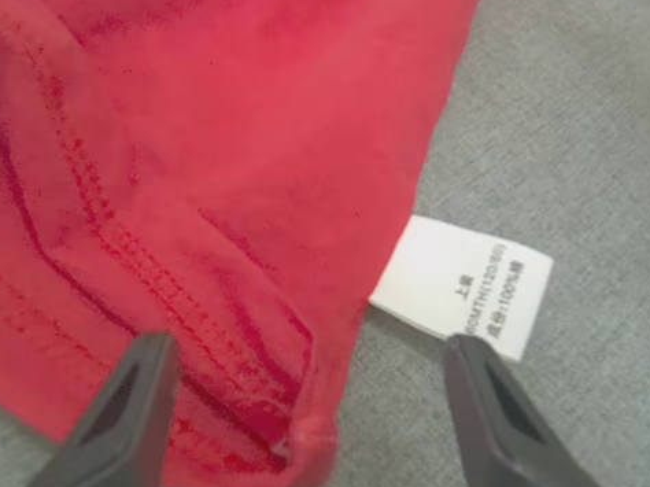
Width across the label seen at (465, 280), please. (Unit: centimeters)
3.1
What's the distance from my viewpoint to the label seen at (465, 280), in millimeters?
131
